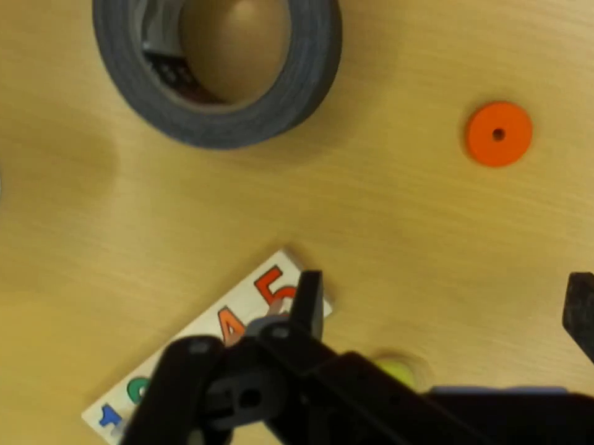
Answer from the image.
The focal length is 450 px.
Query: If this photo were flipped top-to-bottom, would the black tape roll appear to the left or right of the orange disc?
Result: Left.
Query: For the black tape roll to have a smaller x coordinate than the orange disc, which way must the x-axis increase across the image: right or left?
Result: Right.
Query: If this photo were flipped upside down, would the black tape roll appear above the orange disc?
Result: No.
